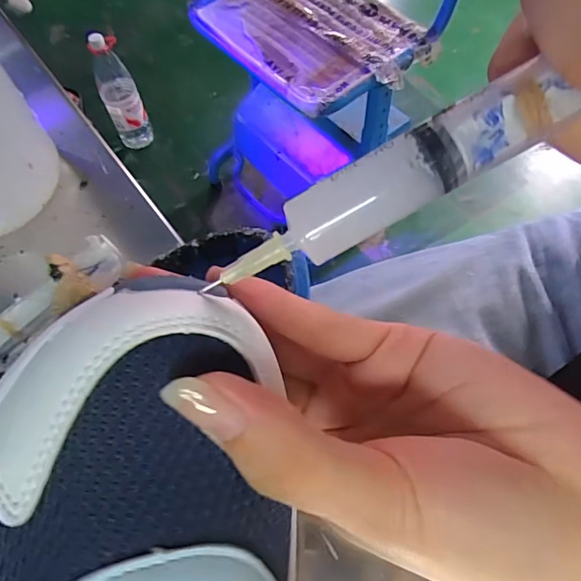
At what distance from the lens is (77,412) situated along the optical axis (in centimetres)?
10.0

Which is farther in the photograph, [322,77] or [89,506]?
[322,77]

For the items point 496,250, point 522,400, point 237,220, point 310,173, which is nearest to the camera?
point 522,400

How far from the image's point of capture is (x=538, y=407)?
0.130 m

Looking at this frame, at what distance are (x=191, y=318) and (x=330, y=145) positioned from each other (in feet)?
2.997

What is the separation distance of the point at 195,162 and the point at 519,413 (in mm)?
1299

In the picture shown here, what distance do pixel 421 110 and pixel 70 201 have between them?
1.237 meters

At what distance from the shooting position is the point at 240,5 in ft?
2.745

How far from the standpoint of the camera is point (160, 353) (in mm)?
105

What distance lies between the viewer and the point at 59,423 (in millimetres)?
100

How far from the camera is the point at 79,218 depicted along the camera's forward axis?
0.946 feet

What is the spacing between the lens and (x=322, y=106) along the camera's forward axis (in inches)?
28.48

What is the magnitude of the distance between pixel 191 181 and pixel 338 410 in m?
1.192

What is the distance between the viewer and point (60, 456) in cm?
10.0

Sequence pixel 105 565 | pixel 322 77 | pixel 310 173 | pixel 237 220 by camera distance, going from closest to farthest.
pixel 105 565
pixel 322 77
pixel 310 173
pixel 237 220

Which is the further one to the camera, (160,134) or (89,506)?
(160,134)

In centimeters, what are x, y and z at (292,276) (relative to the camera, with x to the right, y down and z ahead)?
(0.1, -0.6, 20.3)

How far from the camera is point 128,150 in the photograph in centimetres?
130.3

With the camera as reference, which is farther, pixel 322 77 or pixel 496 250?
pixel 322 77

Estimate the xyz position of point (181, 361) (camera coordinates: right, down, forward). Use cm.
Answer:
(-2.5, 1.6, 10.7)

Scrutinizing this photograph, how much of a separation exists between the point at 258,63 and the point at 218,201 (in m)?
0.510

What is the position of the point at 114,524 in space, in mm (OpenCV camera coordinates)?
(-37, 50, 98)
